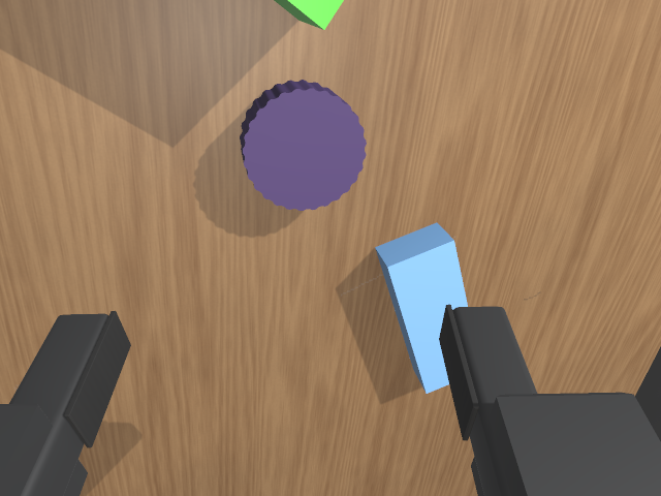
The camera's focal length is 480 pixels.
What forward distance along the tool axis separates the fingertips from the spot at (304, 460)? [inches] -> 1.8
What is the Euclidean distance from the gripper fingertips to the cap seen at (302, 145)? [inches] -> 2.5
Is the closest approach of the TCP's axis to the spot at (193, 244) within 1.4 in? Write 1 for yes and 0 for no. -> 0
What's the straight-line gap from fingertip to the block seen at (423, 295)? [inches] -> 3.6
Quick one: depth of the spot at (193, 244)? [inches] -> 6.4
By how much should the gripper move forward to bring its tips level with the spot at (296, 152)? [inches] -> 2.4
